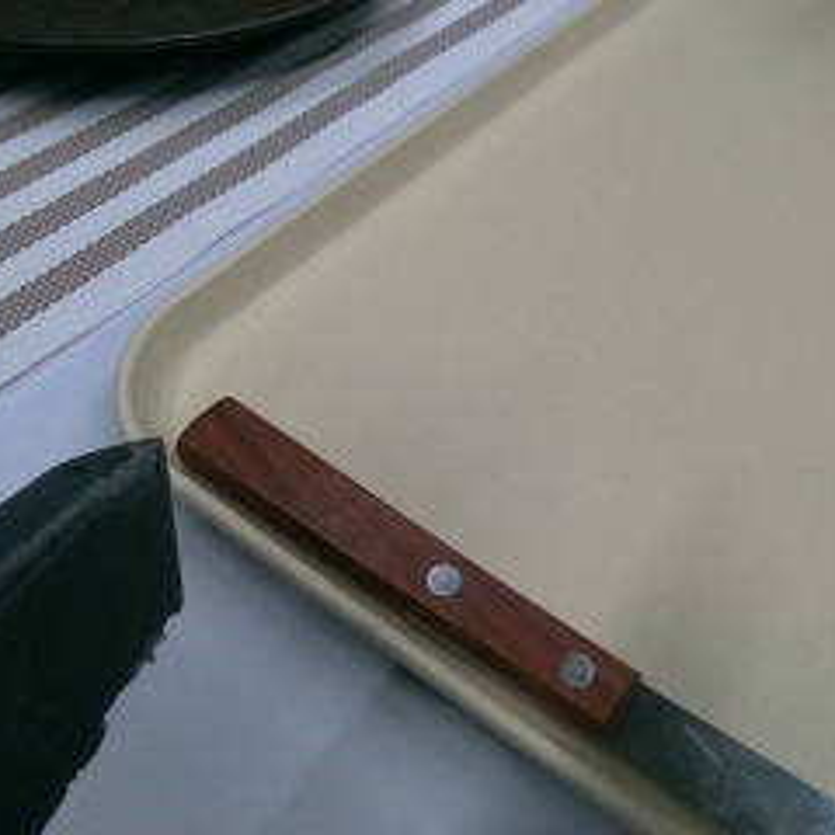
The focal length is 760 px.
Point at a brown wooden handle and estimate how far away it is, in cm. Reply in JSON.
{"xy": [262, 471], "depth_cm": 14.6}
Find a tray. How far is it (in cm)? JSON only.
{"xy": [791, 241], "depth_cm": 21.6}
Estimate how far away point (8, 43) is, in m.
0.215
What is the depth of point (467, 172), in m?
0.224
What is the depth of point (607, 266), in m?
0.204
